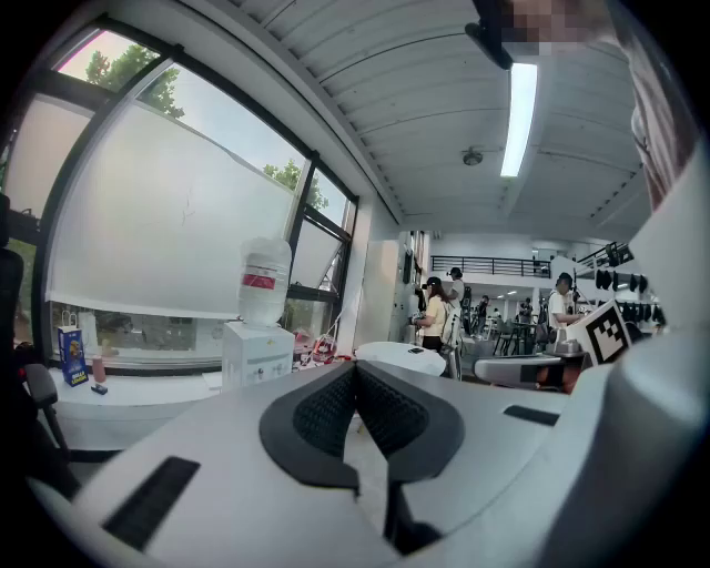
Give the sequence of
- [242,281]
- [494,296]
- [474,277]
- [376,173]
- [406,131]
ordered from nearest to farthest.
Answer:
1. [242,281]
2. [406,131]
3. [376,173]
4. [494,296]
5. [474,277]

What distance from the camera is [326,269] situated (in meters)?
2.079

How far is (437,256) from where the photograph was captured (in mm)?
6299

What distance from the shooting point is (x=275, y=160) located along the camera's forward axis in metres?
1.242

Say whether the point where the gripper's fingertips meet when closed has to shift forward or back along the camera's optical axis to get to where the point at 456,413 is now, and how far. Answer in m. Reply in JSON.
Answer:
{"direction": "back", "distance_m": 0.068}

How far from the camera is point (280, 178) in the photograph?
4.322 ft

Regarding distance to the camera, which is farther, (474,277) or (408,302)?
(474,277)

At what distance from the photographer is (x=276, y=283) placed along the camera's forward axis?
785mm

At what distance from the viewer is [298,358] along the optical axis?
1475mm

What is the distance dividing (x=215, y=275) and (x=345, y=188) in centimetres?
192.9

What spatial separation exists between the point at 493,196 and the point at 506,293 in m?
4.279

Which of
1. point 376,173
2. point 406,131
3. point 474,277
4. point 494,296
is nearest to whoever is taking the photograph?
point 406,131

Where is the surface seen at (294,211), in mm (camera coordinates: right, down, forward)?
(-559, -656, 1447)

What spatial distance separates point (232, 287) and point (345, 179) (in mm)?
1851

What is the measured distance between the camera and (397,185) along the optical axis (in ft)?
7.853

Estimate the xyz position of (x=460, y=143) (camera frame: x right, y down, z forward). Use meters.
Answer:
(1.193, -1.545, 1.362)

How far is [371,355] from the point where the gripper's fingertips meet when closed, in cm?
118.8

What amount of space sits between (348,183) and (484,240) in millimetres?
6015

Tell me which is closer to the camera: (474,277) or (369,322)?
(369,322)

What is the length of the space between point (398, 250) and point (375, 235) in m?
0.549

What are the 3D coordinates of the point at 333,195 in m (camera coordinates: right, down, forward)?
(-0.279, -1.139, 2.070)

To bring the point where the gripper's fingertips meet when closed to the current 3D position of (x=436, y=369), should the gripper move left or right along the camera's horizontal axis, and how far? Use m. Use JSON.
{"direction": "right", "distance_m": 0.576}

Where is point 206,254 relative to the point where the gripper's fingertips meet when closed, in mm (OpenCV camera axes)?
(-1001, -234, 794)

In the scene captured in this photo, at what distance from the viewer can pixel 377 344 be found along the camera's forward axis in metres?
1.391

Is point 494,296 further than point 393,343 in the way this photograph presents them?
Yes

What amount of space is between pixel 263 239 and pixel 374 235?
177.2 centimetres

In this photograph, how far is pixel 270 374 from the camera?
75.9cm
